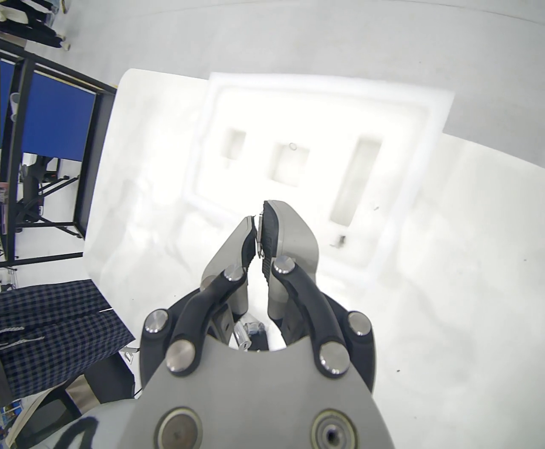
Of the surface at (423, 84) and the surface at (328, 18), the camera is farther from the surface at (328, 18).
From where the picture was taken, the surface at (67, 93) is about 1465 millimeters away.
The surface at (69, 235) and the surface at (55, 143) differ in depth, and the closer of them is the surface at (55, 143).
The surface at (139, 261) appears at a camera distance of 461 millimeters.
